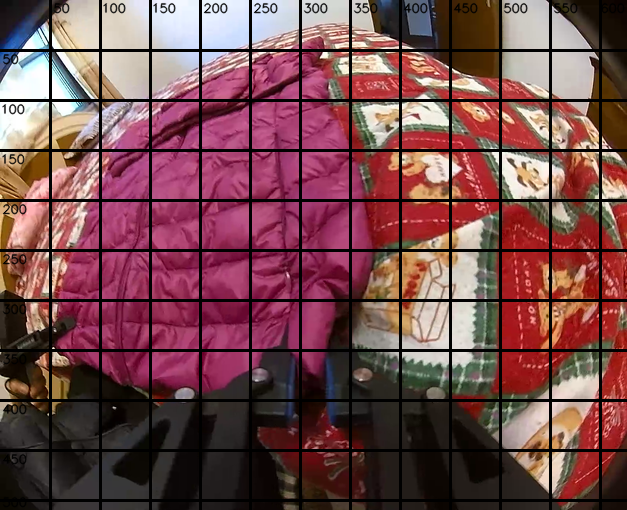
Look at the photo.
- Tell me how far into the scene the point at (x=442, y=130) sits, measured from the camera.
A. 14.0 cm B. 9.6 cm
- A.
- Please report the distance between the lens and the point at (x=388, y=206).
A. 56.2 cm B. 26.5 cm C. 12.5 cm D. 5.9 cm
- C.
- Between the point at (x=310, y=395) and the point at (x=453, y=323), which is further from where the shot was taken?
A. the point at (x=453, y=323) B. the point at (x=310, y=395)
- B.
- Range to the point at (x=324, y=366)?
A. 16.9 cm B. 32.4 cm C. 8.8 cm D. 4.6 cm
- C.
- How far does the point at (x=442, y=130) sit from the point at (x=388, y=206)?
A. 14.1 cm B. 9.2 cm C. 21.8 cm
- B.
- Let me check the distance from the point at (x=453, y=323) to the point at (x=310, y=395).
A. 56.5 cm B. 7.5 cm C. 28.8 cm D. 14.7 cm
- B.
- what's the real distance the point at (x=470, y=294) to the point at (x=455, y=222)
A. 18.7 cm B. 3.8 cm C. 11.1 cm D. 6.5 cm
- B.
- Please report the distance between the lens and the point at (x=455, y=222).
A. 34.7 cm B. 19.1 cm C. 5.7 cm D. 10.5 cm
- D.
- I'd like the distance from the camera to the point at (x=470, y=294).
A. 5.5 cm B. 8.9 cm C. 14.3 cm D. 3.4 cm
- B.
